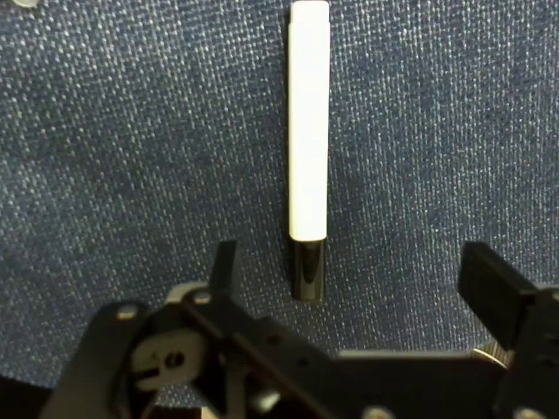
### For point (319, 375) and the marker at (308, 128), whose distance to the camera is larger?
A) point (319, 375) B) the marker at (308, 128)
B

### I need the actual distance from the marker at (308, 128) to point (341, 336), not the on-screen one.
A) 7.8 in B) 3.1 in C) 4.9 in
C

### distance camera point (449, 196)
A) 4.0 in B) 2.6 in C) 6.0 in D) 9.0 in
D

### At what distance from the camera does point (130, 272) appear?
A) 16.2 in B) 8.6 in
B

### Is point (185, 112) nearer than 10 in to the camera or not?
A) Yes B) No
A

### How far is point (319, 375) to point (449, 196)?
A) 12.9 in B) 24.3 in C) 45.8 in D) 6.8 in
D

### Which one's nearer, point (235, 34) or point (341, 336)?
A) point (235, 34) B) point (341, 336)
A

